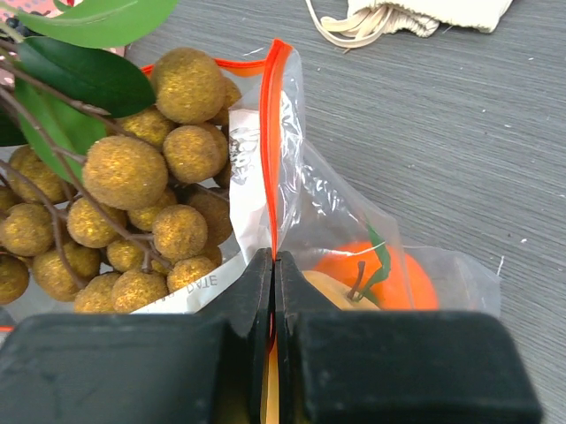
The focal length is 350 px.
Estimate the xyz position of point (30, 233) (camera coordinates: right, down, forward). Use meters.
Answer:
(-0.093, 0.007, 0.129)

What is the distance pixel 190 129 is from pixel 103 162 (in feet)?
0.11

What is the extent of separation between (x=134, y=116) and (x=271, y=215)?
61mm

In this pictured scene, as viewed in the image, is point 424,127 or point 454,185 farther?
point 424,127

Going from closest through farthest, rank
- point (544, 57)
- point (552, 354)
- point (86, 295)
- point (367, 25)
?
1. point (86, 295)
2. point (552, 354)
3. point (544, 57)
4. point (367, 25)

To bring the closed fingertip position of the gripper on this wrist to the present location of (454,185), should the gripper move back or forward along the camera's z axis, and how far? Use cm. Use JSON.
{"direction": "forward", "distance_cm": 11.3}

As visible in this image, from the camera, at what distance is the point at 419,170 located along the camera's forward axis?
10.79 inches

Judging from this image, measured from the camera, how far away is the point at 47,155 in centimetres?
11.6

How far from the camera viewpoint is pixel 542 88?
0.870ft

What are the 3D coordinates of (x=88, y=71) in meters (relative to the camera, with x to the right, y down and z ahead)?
(-0.061, -0.046, 0.110)

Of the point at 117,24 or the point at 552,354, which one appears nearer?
the point at 117,24

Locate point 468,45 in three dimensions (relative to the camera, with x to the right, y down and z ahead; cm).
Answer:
(16.4, -14.8, 29.7)

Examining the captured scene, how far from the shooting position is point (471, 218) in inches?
9.86

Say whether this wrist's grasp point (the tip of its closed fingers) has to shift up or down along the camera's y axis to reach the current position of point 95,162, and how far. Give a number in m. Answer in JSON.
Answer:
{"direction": "up", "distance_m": 0.035}

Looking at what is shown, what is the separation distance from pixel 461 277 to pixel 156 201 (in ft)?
0.69

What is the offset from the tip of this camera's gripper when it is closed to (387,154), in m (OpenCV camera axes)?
(0.093, -0.069, 0.138)

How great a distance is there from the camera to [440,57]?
0.30 meters

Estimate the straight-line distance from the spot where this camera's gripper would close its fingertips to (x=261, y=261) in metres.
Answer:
0.03

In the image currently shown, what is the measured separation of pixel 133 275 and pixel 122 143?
5.1 centimetres

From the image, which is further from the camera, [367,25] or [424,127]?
[367,25]

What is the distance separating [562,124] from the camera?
0.25m

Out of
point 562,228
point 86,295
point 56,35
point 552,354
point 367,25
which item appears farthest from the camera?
point 367,25

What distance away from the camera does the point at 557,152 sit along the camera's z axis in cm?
24.7

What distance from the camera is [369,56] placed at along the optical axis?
0.33 meters

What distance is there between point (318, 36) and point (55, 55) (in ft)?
0.99

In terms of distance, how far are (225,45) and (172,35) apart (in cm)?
8.7

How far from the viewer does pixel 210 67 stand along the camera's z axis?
0.414 feet
